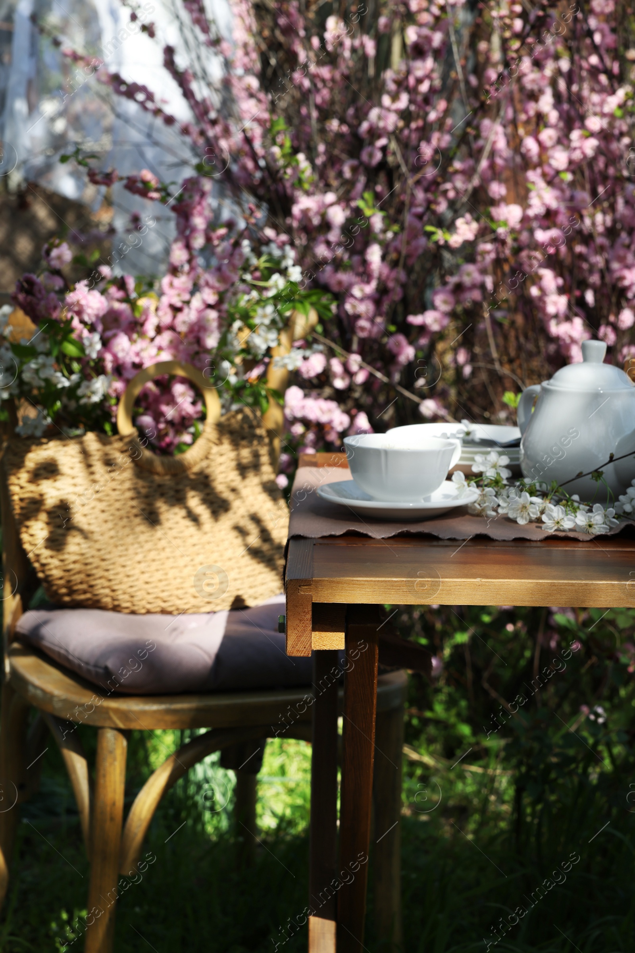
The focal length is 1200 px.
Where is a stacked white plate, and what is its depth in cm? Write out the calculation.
Location: (474, 440)
Edges: (393, 427), (520, 451)
Size in pixels = sqrt((520 - 393)^2 + (451 - 427)^2) = 129 px
Real size ≈ 15.3 cm
Depth = focal length * real size / size in pixels = 1200 * 15.3 / 129 = 142.3 cm
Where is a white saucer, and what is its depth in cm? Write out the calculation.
Location: (396, 510)
Edges: (318, 495), (472, 502)
Size in pixels = sqrt((472 - 318)^2 + (502 - 495)^2) = 154 px
Real size ≈ 14.9 cm
Depth = focal length * real size / size in pixels = 1200 * 14.9 / 154 = 116.1 cm
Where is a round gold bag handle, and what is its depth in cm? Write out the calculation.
Location: (208, 427)
Edges: (166, 360), (172, 473)
Size in pixels = sqrt((172 - 166)^2 + (473 - 360)^2) = 113 px
Real size ≈ 15.0 cm
Depth = focal length * real size / size in pixels = 1200 * 15.0 / 113 = 159.3 cm
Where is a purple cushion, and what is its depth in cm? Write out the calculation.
Location: (170, 650)
Edges: (19, 638), (310, 662)
Size in pixels = sqrt((310 - 19)^2 + (662 - 638)^2) = 292 px
Real size ≈ 35.0 cm
Depth = focal length * real size / size in pixels = 1200 * 35.0 / 292 = 143.8 cm
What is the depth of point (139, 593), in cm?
157.2
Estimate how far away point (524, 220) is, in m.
2.185
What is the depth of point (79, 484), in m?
1.577
